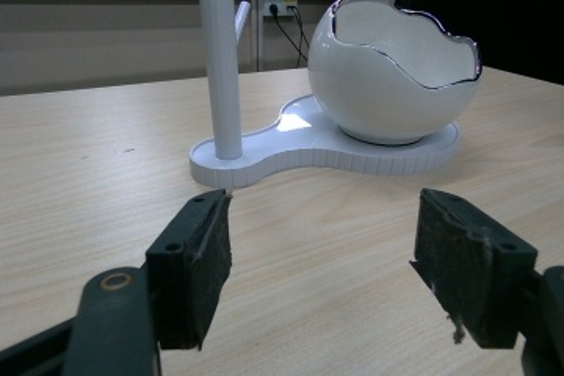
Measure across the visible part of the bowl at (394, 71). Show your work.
True size: about 12.2 cm
Opposite edges: (310, 50), (470, 100)
Size in pixels = sqrt((470 - 310)^2 + (100 - 50)^2) = 168 px
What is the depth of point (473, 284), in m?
0.074
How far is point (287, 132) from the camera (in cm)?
28.6
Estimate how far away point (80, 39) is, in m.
1.235
